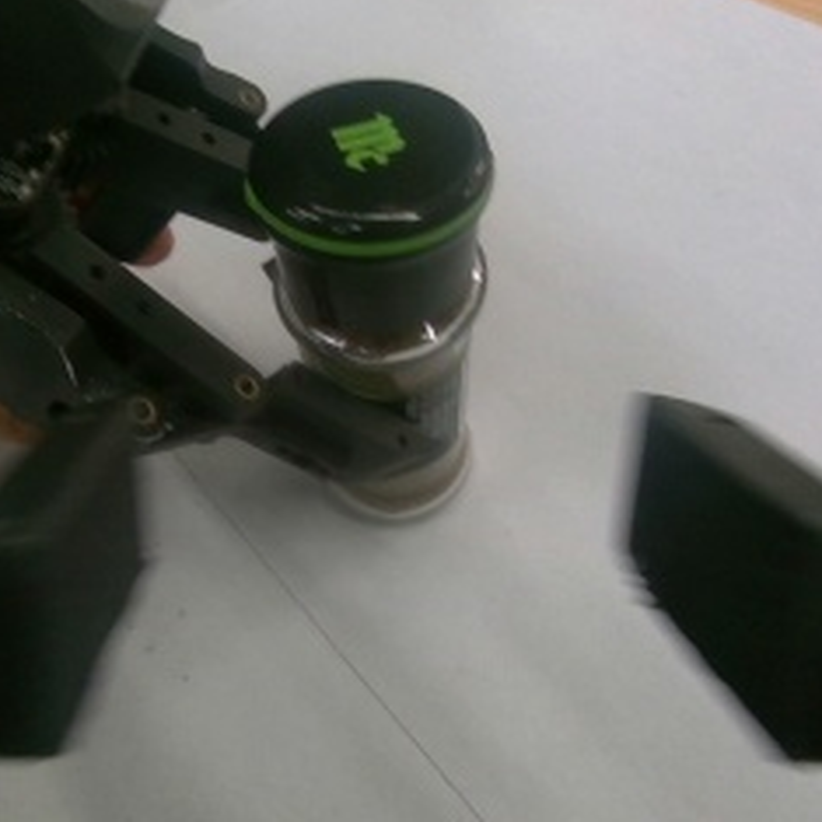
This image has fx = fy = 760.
- width of the black lid in scene: 3.9 centimeters.
- the black lid depth (from camera): 12.1 centimeters.
